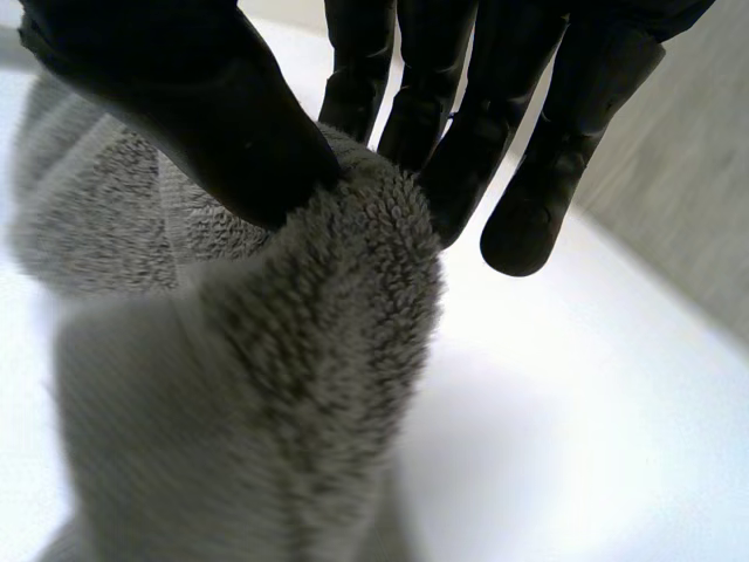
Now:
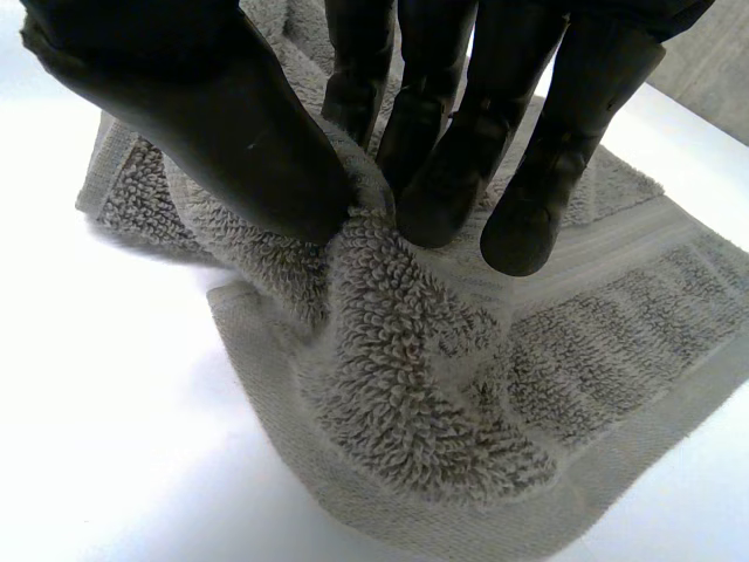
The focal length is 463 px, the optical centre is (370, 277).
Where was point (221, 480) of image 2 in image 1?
out of view
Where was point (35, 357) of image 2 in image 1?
out of view
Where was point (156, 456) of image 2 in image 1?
out of view
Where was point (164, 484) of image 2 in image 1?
out of view
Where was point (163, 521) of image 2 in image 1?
out of view
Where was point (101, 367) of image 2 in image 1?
out of view
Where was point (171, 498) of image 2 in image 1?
out of view
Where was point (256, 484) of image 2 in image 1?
out of view
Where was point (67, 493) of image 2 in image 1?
out of view
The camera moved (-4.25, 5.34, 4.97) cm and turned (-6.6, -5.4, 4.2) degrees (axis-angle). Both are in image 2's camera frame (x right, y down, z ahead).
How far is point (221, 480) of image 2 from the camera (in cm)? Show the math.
Same point in image 1: out of view, so can't triangulate
Estimated depth ≈ 11.9 cm
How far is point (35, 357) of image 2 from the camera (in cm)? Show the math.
Same point in image 1: out of view, so can't triangulate
Estimated depth ≈ 12.9 cm
